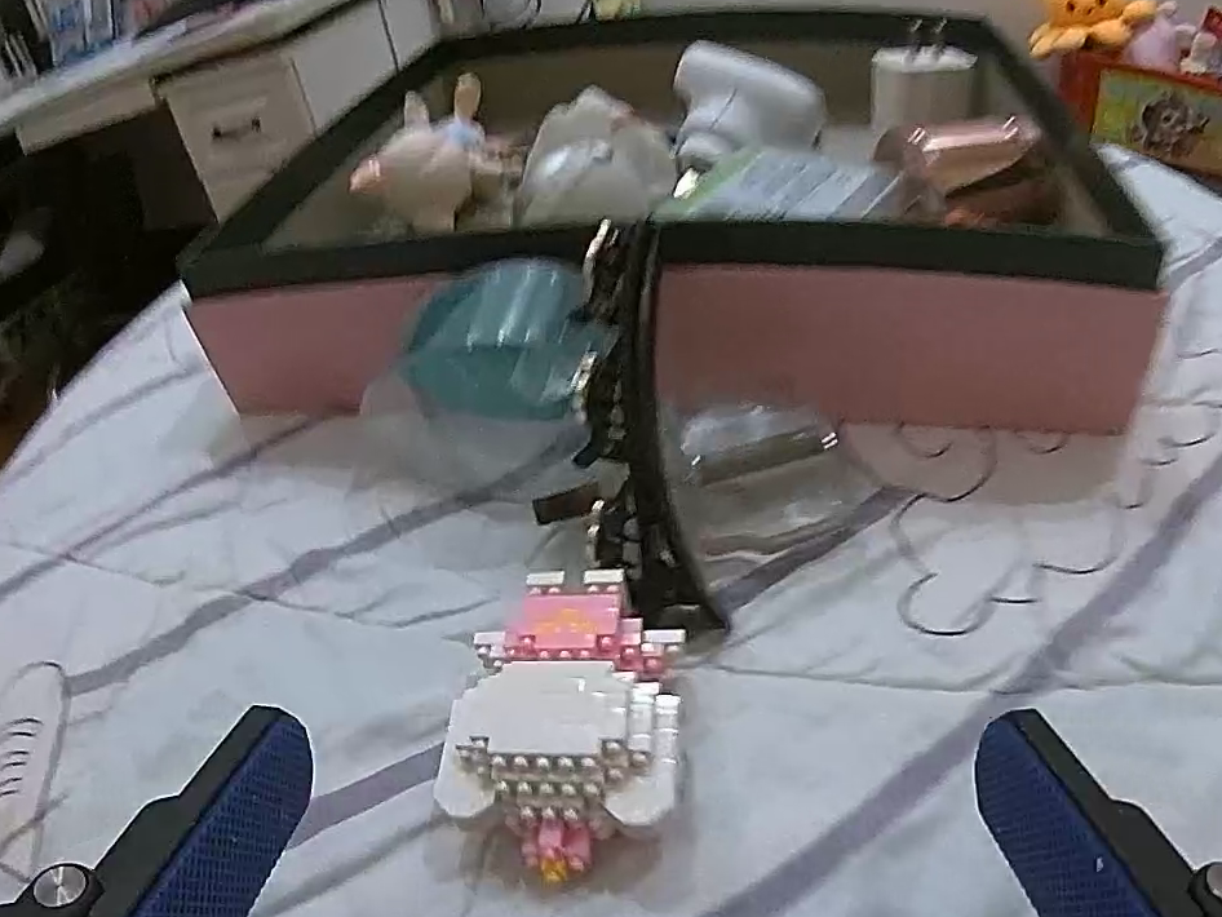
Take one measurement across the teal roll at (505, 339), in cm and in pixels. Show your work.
Physical size ~ 3.9 cm
Edge pixels: (500, 420), (510, 261)
Size in the image = sqrt((510 - 500)**2 + (420 - 261)**2) = 159 px
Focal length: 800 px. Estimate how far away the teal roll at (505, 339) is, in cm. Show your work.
Depth = focal length * physical size / size in the image = 800 * 3.9 / 159 = 19.6 cm
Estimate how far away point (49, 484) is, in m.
0.232
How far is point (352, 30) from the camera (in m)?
1.061
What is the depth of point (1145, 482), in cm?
17.8
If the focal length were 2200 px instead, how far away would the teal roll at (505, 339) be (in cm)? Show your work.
Depth = focal length * physical size / size in the image = 2200 * 3.9 / 159 = 54.0 cm
